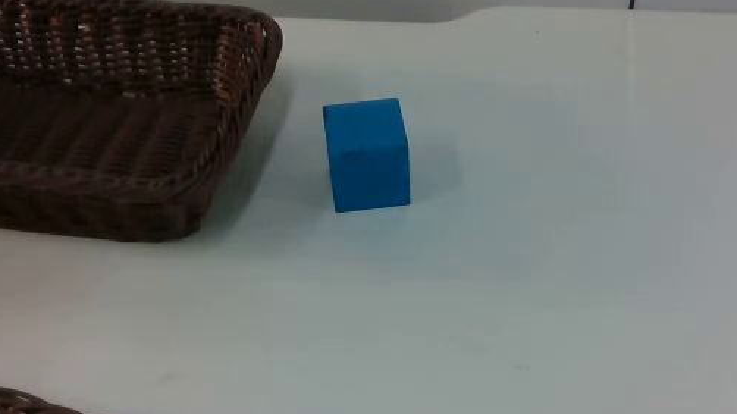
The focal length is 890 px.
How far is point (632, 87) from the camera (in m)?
0.656
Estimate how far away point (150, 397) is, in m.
0.490
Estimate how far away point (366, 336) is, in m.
0.511
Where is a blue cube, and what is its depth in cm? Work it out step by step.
Location: (366, 135)
Endpoints: (362, 101), (374, 208)
Size in the image = sqrt((374 - 362)^2 + (208 - 101)^2) = 108 px
Actual size: about 6.8 cm
Distance = focal length * actual size / size in the image = 890 * 6.8 / 108 = 56.0 cm
